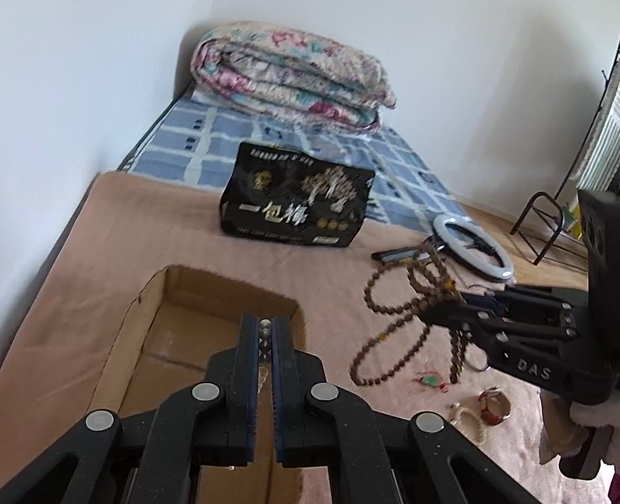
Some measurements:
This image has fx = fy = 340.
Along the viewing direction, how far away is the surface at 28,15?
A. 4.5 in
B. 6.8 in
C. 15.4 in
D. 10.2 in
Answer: B.
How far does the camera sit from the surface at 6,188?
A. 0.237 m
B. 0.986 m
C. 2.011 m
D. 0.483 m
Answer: A.
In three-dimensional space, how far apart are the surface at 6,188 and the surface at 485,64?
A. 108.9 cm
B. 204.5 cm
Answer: B.
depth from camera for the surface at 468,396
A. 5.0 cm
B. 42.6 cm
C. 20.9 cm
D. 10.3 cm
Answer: B.
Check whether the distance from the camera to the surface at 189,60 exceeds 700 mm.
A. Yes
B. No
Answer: A.
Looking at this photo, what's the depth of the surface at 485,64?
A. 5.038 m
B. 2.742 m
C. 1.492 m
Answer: C.
